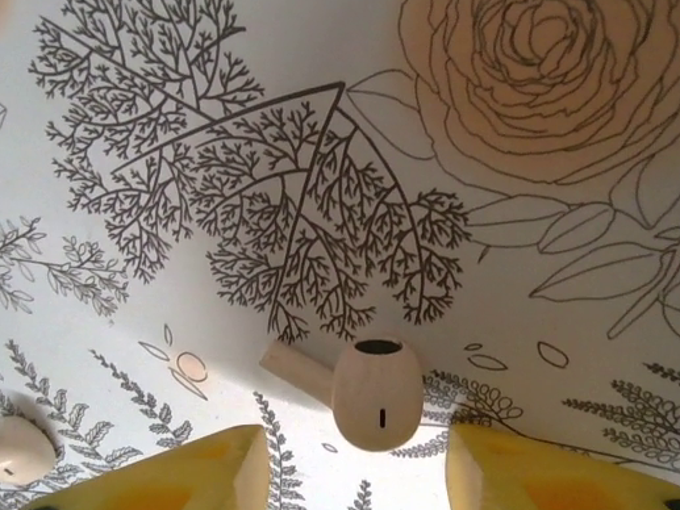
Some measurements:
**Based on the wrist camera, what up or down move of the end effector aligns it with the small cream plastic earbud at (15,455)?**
3.1 cm down

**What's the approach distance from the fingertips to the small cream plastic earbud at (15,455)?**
~2.7 cm

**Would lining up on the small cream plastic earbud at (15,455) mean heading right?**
nope

